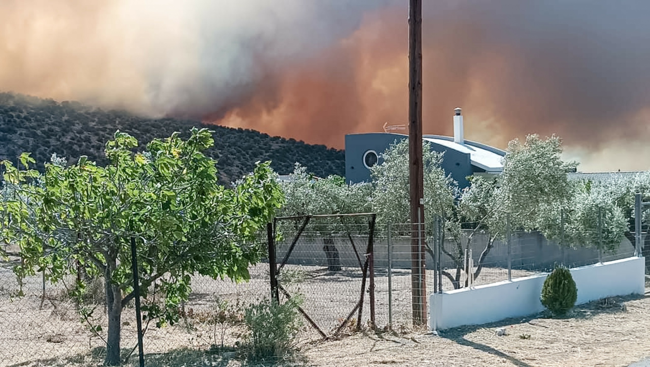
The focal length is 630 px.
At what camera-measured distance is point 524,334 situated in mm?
10938

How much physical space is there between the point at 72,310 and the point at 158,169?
6713mm

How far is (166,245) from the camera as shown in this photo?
840 centimetres

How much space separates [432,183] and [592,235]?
23.9 feet

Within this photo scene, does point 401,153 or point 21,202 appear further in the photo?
point 401,153

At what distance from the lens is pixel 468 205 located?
1780 centimetres

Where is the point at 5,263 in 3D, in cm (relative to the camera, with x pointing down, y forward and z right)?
(113, 895, -452)

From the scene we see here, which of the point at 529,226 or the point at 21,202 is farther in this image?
the point at 529,226

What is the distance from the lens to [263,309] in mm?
9234

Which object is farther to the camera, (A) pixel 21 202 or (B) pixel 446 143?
(B) pixel 446 143

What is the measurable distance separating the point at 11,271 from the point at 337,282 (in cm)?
1138

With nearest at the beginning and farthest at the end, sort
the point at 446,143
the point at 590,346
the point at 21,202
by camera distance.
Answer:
the point at 21,202, the point at 590,346, the point at 446,143

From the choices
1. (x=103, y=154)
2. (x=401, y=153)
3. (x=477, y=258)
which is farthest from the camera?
(x=103, y=154)

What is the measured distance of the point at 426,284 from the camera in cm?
1190

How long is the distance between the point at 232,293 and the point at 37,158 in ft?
87.1

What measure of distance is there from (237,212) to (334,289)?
430 inches

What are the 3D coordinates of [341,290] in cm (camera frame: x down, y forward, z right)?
(321, 1898, 49)

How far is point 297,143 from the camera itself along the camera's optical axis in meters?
55.4

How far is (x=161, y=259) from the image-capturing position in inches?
356

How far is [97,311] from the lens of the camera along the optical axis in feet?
44.8

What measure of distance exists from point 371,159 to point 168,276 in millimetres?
17524

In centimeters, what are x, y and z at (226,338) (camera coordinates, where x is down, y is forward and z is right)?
(261, 1068, -166)

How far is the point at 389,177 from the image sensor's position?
1884 cm
